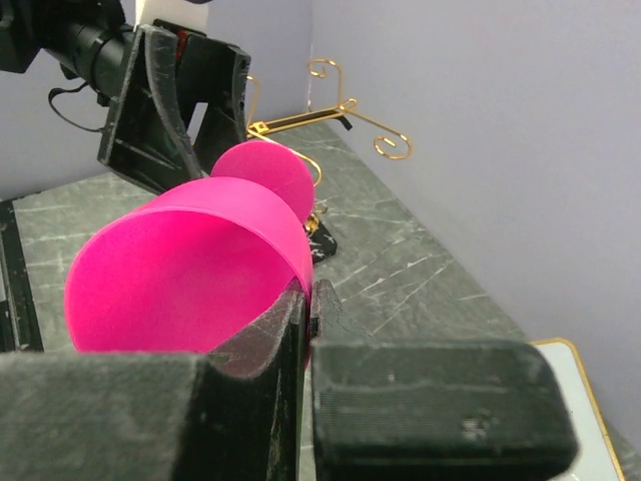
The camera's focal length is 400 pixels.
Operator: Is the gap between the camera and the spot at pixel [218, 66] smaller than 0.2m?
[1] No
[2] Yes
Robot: [1] No
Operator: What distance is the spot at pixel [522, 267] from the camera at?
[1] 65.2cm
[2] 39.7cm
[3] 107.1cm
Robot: [1] 65.2cm
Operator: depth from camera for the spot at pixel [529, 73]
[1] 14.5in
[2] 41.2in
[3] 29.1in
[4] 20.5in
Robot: [4] 20.5in
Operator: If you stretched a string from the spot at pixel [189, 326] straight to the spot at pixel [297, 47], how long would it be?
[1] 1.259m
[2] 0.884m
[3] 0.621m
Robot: [2] 0.884m
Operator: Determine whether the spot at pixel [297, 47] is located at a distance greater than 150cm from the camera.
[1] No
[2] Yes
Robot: [1] No
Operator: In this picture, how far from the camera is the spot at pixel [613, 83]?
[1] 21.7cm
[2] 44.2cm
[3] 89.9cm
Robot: [2] 44.2cm
